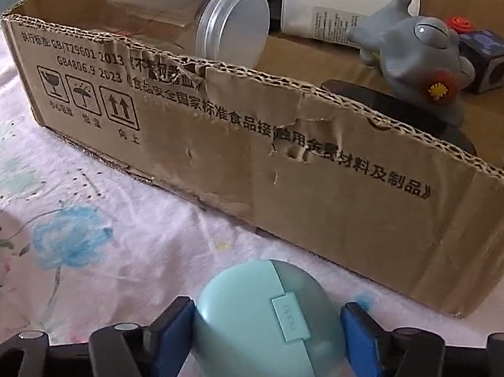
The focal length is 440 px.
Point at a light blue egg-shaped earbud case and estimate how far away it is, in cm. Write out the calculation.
Position in the image: (269, 342)
Endpoints: (196, 356), (339, 323)
Size in pixels = sqrt((339 - 196)^2 + (356 - 323)^2) = 147 px
Physical size ≈ 4.6 cm
Distance = focal length * physical size / size in pixels = 440 * 4.6 / 147 = 13.8 cm
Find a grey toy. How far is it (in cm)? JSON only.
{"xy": [416, 51], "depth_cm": 17.8}
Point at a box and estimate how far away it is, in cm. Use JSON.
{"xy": [432, 220], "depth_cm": 12.9}
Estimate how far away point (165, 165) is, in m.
0.187
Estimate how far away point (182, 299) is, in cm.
13.8
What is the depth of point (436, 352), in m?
0.086
